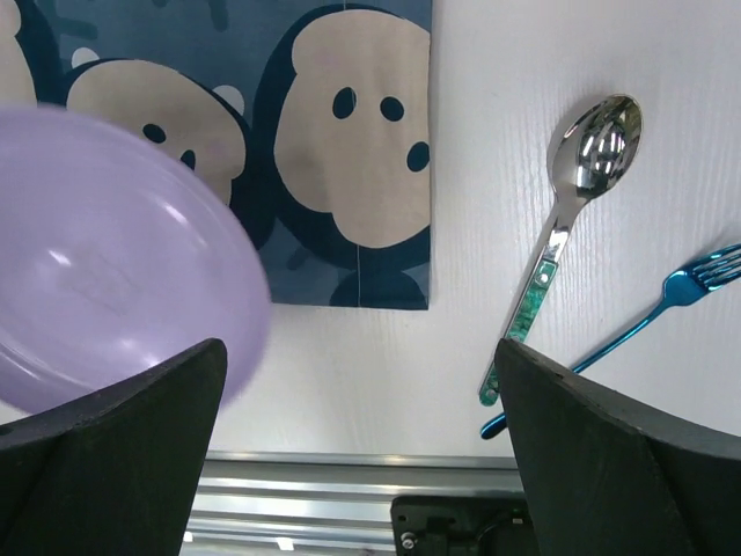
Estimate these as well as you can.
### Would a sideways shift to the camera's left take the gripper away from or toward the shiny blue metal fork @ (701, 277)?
Away from.

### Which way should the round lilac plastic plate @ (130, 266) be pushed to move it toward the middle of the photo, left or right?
Right.

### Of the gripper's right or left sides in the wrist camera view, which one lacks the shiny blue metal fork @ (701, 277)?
Left.

